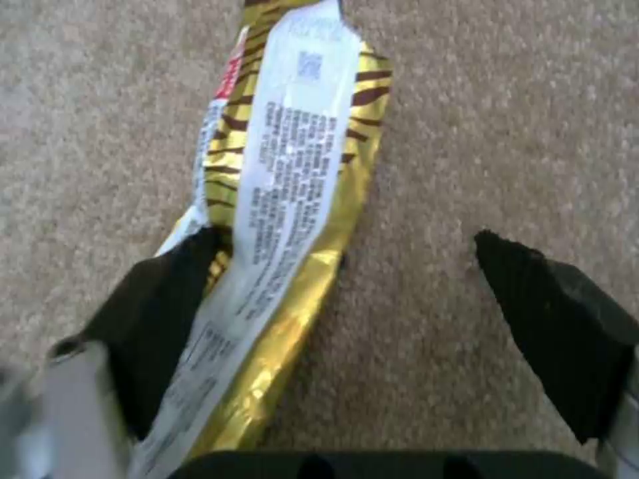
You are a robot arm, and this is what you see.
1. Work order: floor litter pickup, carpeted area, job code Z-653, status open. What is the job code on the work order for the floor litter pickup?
Z-653
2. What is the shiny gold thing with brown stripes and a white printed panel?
A snack wrapper
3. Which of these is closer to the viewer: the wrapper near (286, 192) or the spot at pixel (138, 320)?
spot at pixel (138, 320)
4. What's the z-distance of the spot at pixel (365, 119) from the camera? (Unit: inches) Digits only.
4.6
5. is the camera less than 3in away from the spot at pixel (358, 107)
No.
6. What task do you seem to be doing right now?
Picking up a wrapper
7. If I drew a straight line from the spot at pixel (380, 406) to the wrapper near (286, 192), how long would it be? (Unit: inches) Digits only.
2.8
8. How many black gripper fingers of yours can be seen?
Two
